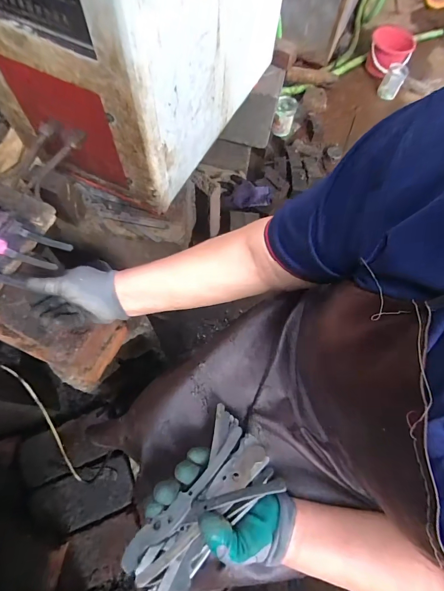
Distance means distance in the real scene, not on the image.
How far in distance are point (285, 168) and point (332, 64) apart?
674 millimetres

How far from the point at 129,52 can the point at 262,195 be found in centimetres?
76.9

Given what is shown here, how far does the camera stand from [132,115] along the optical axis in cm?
46.5

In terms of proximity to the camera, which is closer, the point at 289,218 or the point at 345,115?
the point at 289,218

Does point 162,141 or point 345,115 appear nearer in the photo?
point 162,141

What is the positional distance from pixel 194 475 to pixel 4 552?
1.950ft

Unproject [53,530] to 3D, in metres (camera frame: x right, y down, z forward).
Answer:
(-0.368, 0.514, 0.710)

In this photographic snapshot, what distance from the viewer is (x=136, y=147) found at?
52.2cm

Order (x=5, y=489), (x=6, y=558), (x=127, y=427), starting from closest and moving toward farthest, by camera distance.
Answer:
(x=127, y=427)
(x=6, y=558)
(x=5, y=489)

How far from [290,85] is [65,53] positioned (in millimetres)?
1140

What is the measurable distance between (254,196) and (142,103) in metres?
0.702

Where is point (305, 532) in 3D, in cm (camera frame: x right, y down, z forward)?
(9.3, 26.4, 36.3)

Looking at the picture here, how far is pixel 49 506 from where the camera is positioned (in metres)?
0.721

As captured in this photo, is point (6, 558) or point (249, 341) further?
point (6, 558)

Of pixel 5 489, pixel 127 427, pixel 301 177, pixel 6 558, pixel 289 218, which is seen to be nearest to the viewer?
pixel 289 218

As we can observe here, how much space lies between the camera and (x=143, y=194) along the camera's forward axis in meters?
0.627

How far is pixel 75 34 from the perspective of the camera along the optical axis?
1.348 ft

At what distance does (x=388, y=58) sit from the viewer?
143.7cm

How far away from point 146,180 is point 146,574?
54.8cm

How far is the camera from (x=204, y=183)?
2.913 feet

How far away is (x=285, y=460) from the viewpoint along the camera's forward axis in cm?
43.3

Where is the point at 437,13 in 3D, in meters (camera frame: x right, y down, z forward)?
(1.232, -1.611, 1.857)

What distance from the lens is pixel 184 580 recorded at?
0.315 m
